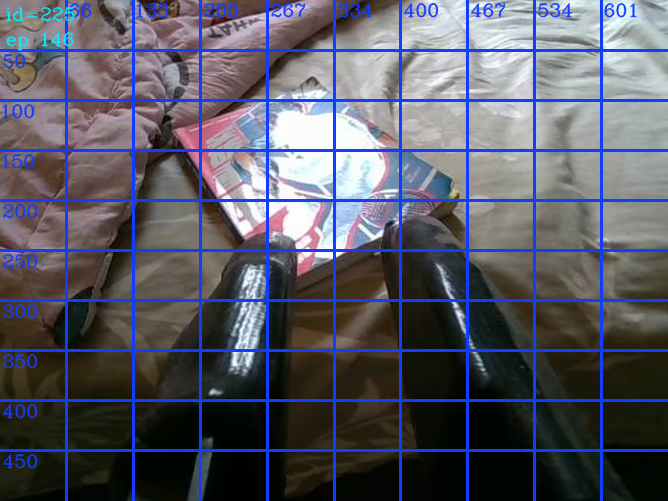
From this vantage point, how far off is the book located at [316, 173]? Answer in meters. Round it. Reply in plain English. The camera is 0.35 m from the book located at [316, 173].
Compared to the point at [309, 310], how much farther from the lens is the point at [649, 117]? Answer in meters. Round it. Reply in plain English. It's 0.11 m farther away.
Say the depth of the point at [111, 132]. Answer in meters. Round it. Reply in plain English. It's 0.32 m away.
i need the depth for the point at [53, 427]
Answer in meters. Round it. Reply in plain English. Roughly 0.30 m.
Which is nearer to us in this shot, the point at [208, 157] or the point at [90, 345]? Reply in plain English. The point at [90, 345], it seems.
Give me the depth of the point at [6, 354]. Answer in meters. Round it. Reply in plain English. It's 0.28 m away.
